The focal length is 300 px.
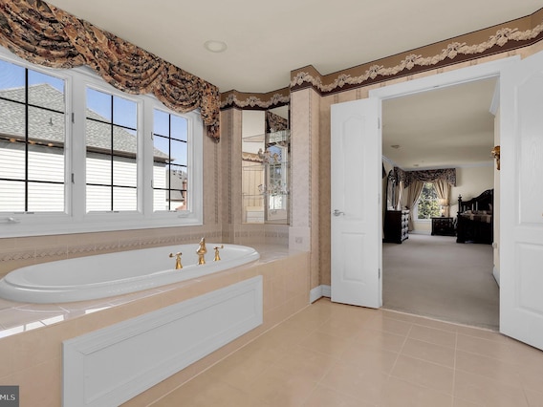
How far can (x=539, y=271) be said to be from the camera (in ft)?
7.14

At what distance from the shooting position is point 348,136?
3.04m

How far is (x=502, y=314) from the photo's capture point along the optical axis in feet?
7.85

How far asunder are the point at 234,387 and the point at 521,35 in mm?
3275

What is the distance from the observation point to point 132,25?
2370 millimetres

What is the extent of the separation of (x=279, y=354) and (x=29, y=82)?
267 cm

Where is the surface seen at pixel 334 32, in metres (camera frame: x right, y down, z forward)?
(0.52, -1.44, 2.55)

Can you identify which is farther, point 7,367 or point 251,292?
point 251,292

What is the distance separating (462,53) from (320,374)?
2.82 m

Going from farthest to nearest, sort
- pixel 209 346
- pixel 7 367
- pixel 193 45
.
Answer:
pixel 193 45
pixel 209 346
pixel 7 367

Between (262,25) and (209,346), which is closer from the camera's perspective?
(209,346)

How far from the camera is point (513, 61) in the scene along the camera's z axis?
2425mm

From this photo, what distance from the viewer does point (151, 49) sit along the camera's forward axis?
2.73 metres

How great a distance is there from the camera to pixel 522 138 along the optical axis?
88.8 inches

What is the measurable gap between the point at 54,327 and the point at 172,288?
1.91 ft

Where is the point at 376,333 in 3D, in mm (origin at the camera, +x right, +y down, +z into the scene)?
(818, 1025, 2394)

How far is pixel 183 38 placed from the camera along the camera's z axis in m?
2.58

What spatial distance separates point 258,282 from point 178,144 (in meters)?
1.93

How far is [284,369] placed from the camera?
186cm

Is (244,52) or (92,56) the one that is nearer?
(92,56)

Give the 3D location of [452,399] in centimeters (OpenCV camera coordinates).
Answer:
(94, 102, 160)

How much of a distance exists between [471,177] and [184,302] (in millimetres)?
10926

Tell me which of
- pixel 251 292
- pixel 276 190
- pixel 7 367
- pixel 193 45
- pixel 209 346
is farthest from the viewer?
pixel 276 190
